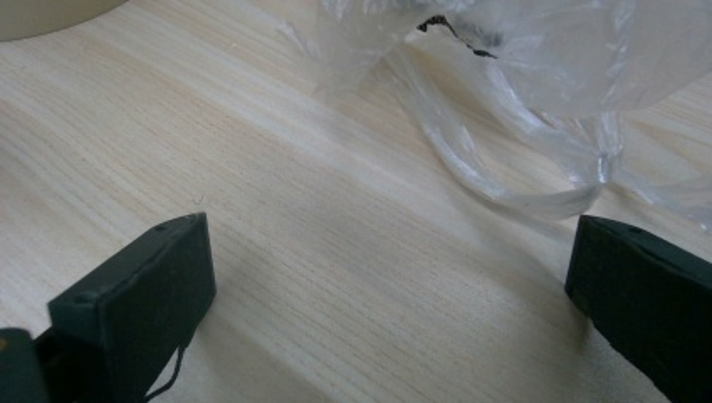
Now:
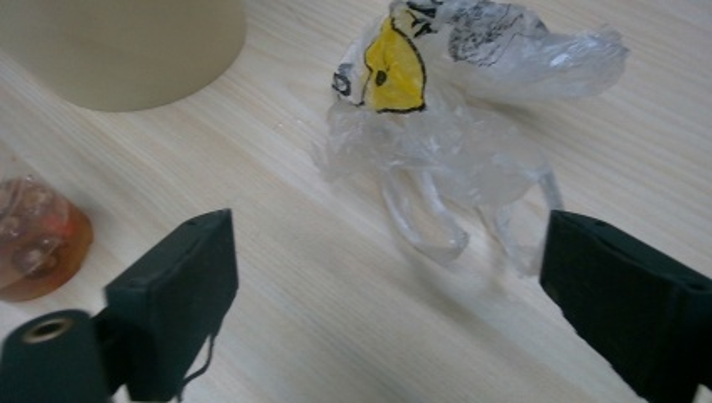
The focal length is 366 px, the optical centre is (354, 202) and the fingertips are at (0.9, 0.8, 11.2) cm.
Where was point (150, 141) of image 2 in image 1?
[34, 80]
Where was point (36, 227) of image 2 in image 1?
out of view
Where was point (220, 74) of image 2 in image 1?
out of view
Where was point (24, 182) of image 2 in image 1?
out of view
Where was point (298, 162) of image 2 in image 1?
[265, 92]
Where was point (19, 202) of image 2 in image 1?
out of view
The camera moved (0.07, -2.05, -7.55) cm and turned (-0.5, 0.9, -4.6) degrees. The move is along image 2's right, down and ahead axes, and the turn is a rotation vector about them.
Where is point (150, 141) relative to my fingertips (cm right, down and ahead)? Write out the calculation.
Match in image 1: (34, 80)
Lens distortion: small
Corrected for the turn = (34, 80) rotated by (0.5, -0.9, 4.6) degrees = (34, 49)
Disparity in x = 34 - 150 = -116 px
Pixels from centre = 34 - 354 = -320 px
Depth = (focal length * move right - pixels from centre * move ahead) / disparity = (366 * 0.07 - (-320) * (-7.55)) / (-116) = (25.62 - 2416) / (-116) = -2390.38 / (-116) = 20.6 cm
Right of the camera = (x - centre x) * depth / focal length = (150 - 354) * 20.6 / 366 = -11.5 cm
Down from the camera = (y - centre y) * depth / focal length = (141 - 202) * 20.6 / 366 = -3.4 cm
Offset = (right, down, depth) - fingertips = (-11.5, -3.4, 20.6) - (0.9, 0.8, 11.2) = (-12.4, -4.2, 9.4) cm
Between the fingers? no
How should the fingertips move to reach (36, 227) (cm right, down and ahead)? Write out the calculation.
Match in image 1: out of view, so can't triangulate
Depth ≈ 15.1 cm
Right of the camera ≈ -13.3 cm
Down from the camera ≈ 1.0 cm
Offset = (right, down, depth) - fingertips = (-13.3, 1.0, 15.1) - (0.9, 0.8, 11.2) = (-14.2, 0.2, 3.9) cm
Between the fingers? no
